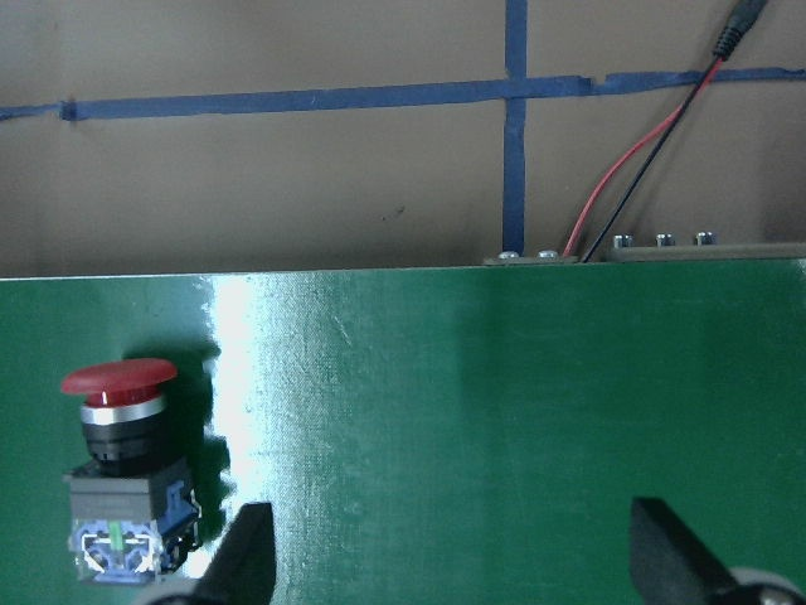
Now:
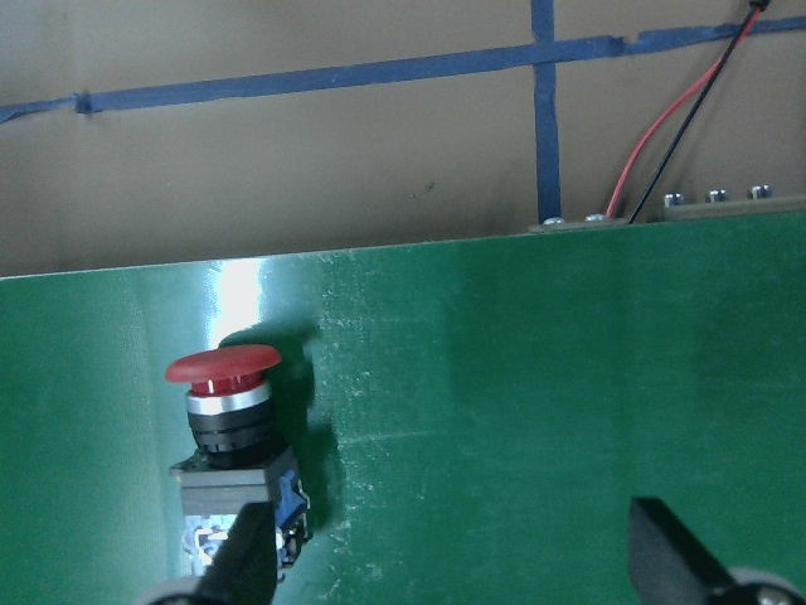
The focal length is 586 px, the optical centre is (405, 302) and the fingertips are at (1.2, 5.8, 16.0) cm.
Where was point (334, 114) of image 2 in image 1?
[311, 135]
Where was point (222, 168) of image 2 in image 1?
[200, 182]
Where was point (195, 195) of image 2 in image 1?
[172, 207]
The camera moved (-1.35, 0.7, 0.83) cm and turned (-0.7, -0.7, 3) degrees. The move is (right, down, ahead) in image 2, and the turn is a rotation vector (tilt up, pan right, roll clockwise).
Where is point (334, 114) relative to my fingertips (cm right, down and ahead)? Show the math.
Same point in image 1: (311, 135)
Lens distortion: small
Corrected for the turn = (311, 135) rotated by (0.7, 0.7, -3) degrees = (309, 133)
Disparity in x = 309 - 334 = -25 px
Pixels from centre = 309 - 405 = -96 px
Depth = (focal length * move right - pixels from centre * move ahead) / disparity = (586 * (-1.35) - (-96) * 0.83) / (-25) = (-791.1 - (-79.68)) / (-25) = -711.42 / (-25) = 28.5 cm
Right of the camera = (x - centre x) * depth / focal length = (334 - 405) * 28.5 / 586 = -3.5 cm
Down from the camera = (y - centre y) * depth / focal length = (114 - 302) * 28.5 / 586 = -9.1 cm
Offset = (right, down, depth) - fingertips = (-3.5, -9.1, 28.5) - (1.2, 5.8, 16.0) = (-4.7, -14.9, 12.5) cm
Between the fingers? no
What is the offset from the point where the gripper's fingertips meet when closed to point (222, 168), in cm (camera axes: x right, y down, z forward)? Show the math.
Same point in image 1: (200, 182)
Lens distortion: small
Corrected for the turn = (200, 182) rotated by (0.7, 0.7, -3) degrees = (201, 186)
Disparity in x = 201 - 222 = -21 px
Pixels from centre = 201 - 405 = -204 px
Depth = (focal length * move right - pixels from centre * move ahead) / disparity = (586 * (-1.35) - (-204) * 0.83) / (-21) = (-791.1 - (-169.32)) / (-21) = -621.78 / (-21) = 29.6 cm
Right of the camera = (x - centre x) * depth / focal length = (222 - 405) * 29.6 / 586 = -9.2 cm
Down from the camera = (y - centre y) * depth / focal length = (168 - 302) * 29.6 / 586 = -6.8 cm
Offset = (right, down, depth) - fingertips = (-9.2, -6.8, 29.6) - (1.2, 5.8, 16.0) = (-10.4, -12.6, 13.6) cm
Between the fingers? no
